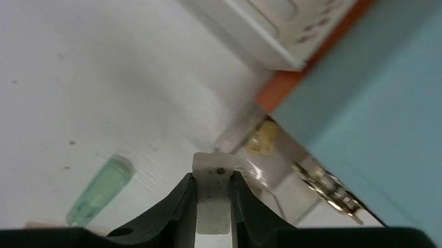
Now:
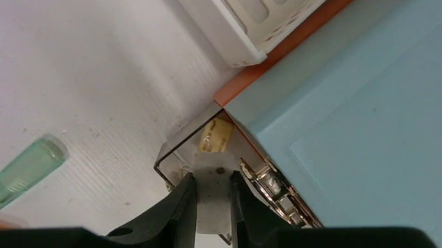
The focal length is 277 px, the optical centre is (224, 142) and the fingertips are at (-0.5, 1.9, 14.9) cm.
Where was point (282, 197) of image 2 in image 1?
[335, 192]
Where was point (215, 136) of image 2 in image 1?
[262, 136]
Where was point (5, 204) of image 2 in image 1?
[92, 217]
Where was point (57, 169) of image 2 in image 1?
[128, 184]
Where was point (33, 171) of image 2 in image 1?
[109, 188]
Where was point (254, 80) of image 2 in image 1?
[296, 80]
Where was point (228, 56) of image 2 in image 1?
[265, 60]
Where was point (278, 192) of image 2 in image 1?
[332, 189]
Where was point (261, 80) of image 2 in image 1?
[305, 80]
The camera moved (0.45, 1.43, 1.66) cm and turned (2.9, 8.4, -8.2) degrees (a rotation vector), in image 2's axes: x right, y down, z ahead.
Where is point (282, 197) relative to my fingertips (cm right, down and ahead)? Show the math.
In image 1: (335, 192)
Lens distortion: small
Without the rotation = (335, 192) rotated by (-2.9, -8.4, 8.2) degrees = (282, 216)
Shift in y = 216 - 197 = 19 px
Pixels from centre = 216 - 142 = 74 px
Depth = (focal length · move down - pixels from centre · move ahead) / shift = (277 · 1.43 - 74 · 1.66) / 19 = (396.11 - 122.84) / 19 = 273.27 / 19 = 14.4 cm
Right of the camera = (x - centre x) · depth / focal length = (282 - 224) · 14.4 / 277 = 3.0 cm
Down from the camera = (y - centre y) · depth / focal length = (197 - 142) · 14.4 / 277 = 2.9 cm
Offset = (right, down, depth) - fingertips = (3.0, 2.9, 14.4) - (-0.5, 1.9, 14.9) = (3.5, 1.0, -0.5) cm
If I closed now, would that point be between the fingertips? maybe
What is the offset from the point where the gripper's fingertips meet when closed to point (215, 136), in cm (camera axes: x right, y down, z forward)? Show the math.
In image 1: (262, 136)
Lens distortion: small
Without the rotation = (262, 136) rotated by (-2.9, -8.4, 8.2) degrees = (221, 153)
Shift in y = 153 - 136 = 17 px
Pixels from centre = 153 - 142 = 11 px
Depth = (focal length · move down - pixels from centre · move ahead) / shift = (277 · 1.43 - 11 · 1.66) / 17 = (396.11 - 18.26) / 17 = 377.85 / 17 = 22.2 cm
Right of the camera = (x - centre x) · depth / focal length = (215 - 224) · 22.2 / 277 = -0.7 cm
Down from the camera = (y - centre y) · depth / focal length = (136 - 142) · 22.2 / 277 = -0.5 cm
Offset = (right, down, depth) - fingertips = (-0.7, -0.5, 22.2) - (-0.5, 1.9, 14.9) = (-0.2, -2.4, 7.3) cm
If I closed now, would that point be between the fingertips? no
